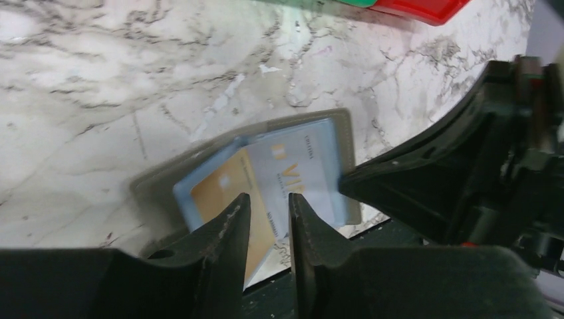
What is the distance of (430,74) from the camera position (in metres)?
0.355

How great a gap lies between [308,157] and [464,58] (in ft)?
1.111

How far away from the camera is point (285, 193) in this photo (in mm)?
223

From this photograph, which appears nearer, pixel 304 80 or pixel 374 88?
pixel 304 80

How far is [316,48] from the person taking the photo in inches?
9.29

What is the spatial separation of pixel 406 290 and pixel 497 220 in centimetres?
13.8

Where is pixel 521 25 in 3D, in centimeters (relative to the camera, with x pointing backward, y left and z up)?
(-51.9, -43.0, 25.0)

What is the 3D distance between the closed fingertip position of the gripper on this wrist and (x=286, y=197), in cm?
7.6

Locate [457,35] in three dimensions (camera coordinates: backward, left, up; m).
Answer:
(-0.381, -0.232, 0.170)

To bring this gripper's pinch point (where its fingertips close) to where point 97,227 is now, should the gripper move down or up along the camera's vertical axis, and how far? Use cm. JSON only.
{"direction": "down", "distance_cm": 1.8}

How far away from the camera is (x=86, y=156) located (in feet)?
0.504

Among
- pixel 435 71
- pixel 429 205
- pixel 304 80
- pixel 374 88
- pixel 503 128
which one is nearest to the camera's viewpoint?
pixel 503 128

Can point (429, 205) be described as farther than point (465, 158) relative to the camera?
Yes

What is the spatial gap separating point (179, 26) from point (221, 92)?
46 millimetres

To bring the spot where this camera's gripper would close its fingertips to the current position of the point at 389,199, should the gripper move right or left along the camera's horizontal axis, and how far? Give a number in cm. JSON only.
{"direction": "right", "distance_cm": 7.9}

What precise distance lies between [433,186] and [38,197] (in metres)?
0.214

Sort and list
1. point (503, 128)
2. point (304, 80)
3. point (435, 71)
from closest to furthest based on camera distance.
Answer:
1. point (503, 128)
2. point (304, 80)
3. point (435, 71)

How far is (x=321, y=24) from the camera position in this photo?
23.5 cm

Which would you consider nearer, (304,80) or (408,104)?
(304,80)

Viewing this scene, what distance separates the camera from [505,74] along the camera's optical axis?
0.138 meters

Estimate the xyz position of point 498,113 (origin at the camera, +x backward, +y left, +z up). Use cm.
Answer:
(-11.7, -8.8, 2.0)

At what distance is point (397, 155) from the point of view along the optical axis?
0.614 ft

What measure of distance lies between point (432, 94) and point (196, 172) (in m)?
0.324

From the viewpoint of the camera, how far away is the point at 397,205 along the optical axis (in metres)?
0.195

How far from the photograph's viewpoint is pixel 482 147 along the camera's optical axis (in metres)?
0.128

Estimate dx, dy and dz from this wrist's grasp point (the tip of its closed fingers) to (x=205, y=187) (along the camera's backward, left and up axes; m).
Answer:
(-0.032, 0.042, 0.003)

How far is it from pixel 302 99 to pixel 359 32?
3.53 inches
